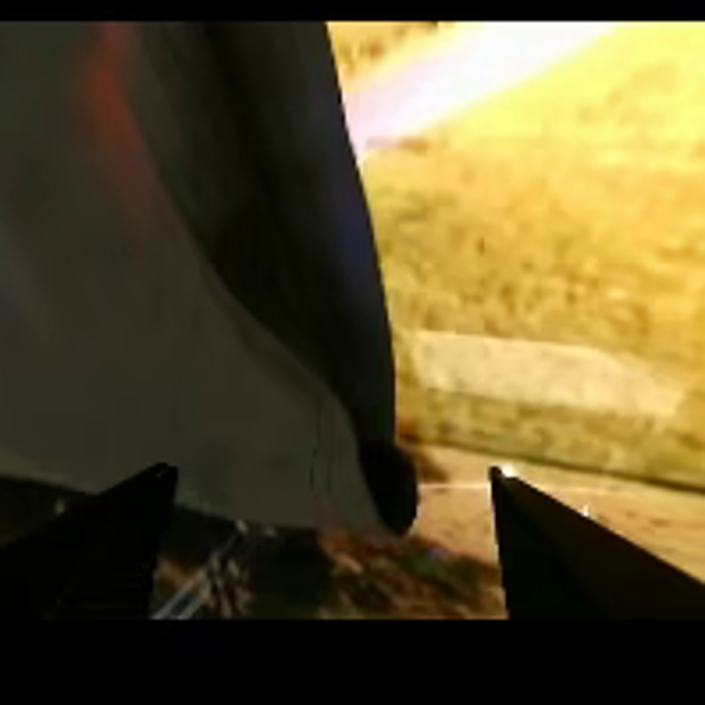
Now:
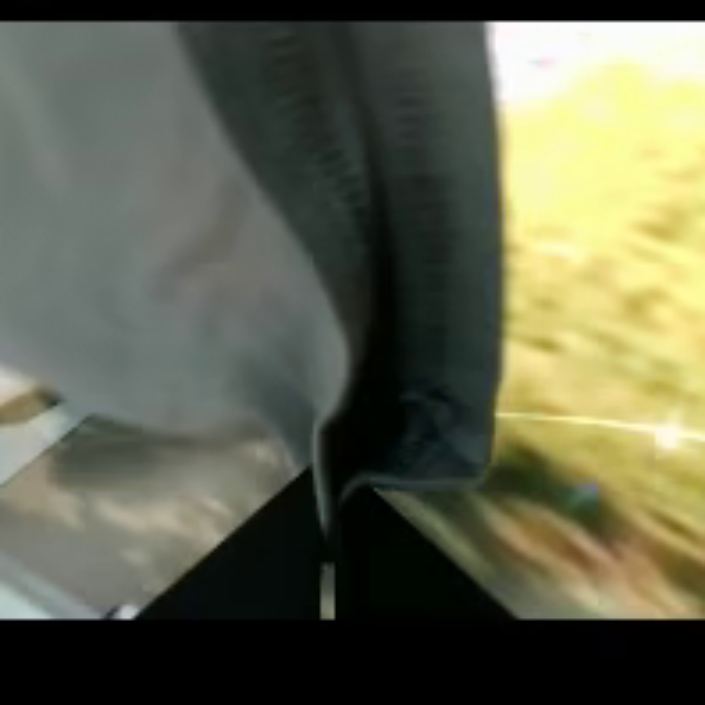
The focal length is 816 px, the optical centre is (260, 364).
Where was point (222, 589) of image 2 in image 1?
on the gripper
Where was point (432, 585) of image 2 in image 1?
on the gripper
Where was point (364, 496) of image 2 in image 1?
on the gripper
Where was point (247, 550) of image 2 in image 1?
on the gripper
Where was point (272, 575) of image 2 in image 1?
on the gripper
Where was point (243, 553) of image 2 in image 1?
on the gripper
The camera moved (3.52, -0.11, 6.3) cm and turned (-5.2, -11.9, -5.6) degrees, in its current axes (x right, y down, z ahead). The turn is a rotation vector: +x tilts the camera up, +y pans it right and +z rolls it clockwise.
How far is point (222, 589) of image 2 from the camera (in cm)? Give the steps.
In image 1: it moves with the camera, so can't triangulate
Depth ≈ 11.0 cm
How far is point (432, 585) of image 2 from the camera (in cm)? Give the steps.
In image 1: it moves with the camera, so can't triangulate
Depth ≈ 11.1 cm
